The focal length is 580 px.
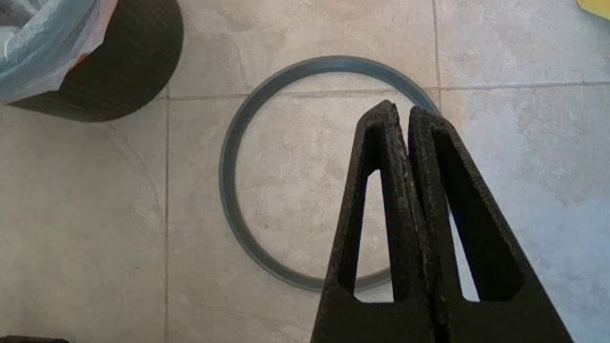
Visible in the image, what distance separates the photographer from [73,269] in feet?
2.171

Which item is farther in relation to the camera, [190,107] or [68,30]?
[190,107]

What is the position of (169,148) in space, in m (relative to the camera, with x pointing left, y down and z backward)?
(0.151, -0.026, -0.662)

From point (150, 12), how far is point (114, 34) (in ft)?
0.231

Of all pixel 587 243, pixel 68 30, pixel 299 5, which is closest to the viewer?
pixel 68 30

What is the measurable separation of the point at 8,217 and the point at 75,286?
111 mm

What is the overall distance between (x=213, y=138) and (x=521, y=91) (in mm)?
352

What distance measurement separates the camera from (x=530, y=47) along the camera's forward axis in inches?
24.31

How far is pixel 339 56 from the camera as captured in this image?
2.106ft

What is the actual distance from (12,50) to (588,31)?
0.567 m

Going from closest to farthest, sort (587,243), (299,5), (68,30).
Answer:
(68,30) < (587,243) < (299,5)

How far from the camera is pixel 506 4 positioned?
624mm

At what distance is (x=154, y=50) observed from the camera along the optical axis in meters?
0.601

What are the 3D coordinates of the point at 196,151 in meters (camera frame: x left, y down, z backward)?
(0.120, -0.023, -0.657)

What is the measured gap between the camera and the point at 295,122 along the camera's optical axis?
2.121 feet

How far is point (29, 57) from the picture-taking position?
1.378 ft

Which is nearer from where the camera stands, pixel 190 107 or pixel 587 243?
pixel 587 243

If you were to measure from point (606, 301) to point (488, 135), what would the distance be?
0.720 feet

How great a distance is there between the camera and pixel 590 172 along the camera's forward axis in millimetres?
599

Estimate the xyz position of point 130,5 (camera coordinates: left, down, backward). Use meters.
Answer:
(0.155, -0.149, -0.519)

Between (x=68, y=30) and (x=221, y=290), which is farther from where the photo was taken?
(x=221, y=290)

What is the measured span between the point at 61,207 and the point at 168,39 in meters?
0.227

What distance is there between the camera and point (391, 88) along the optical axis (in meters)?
0.634
